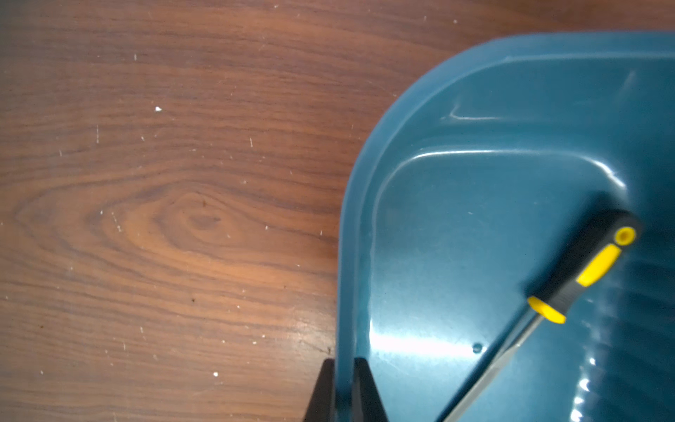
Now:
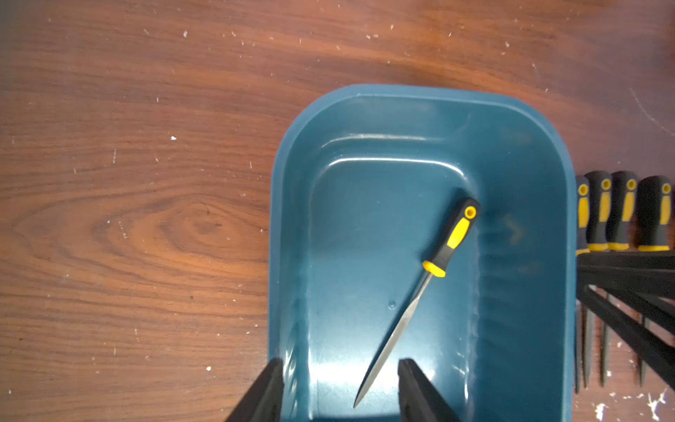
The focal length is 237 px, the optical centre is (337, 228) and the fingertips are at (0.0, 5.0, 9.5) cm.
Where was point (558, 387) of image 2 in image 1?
out of view
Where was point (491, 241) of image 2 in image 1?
[647, 274]
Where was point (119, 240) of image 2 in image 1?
[114, 233]
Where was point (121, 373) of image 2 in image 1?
[133, 368]
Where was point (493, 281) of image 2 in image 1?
[638, 332]
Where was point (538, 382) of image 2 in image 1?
out of view
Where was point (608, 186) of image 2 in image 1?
out of view
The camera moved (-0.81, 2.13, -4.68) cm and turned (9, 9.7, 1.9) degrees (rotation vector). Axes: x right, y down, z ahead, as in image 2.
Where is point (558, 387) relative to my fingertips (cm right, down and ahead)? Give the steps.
In image 1: out of view, so can't triangulate
Depth by eye ~ 13.2 cm
Right of the camera ~ 12.4 cm
Down from the camera ~ 8.3 cm
From the fingertips = (right, down, depth) - fingertips = (12.4, 8.3, 13.2) - (0.0, 5.0, 9.5) = (12.4, 3.3, 3.7) cm
If I closed now, would that point be between the fingertips? no
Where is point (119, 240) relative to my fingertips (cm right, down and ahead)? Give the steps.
In image 1: (114, 233)
Lens distortion: small
Without the rotation = (114, 233) rotated by (-9, -9.7, -1.9) degrees = (18, 286)
Disparity in x = 18 - 119 = -101 px
Pixels from centre = 18 - 337 = -319 px
Depth = (focal length * move right - pixels from centre * move ahead) / disparity = (237 * (-0.81) - (-319) * (-4.68)) / (-101) = (-191.97 - 1492.92) / (-101) = -1684.89 / (-101) = 16.7 cm
Right of the camera = (x - centre x) * depth / focal length = (119 - 337) * 16.7 / 237 = -15.4 cm
Down from the camera = (y - centre y) * depth / focal length = (240 - 228) * 16.7 / 237 = 0.8 cm
From the fingertips = (right, down, depth) - fingertips = (-15.4, 0.8, 16.7) - (0.0, 5.0, 9.5) = (-15.4, -4.2, 7.2) cm
If I closed now, would that point be between the fingertips? no
